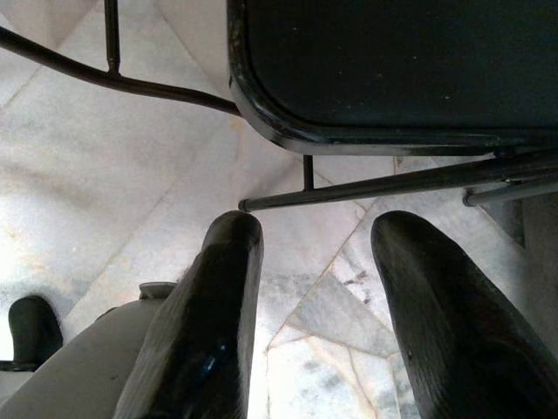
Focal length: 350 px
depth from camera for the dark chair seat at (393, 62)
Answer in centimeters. About 25.7 centimeters
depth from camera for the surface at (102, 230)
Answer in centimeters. About 63.4 centimeters
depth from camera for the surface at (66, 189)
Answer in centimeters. About 63.3 centimeters
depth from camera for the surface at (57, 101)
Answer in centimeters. About 63.6 centimeters
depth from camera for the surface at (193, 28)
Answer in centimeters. About 65.5 centimeters
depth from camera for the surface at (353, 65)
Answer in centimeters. About 25.6 centimeters
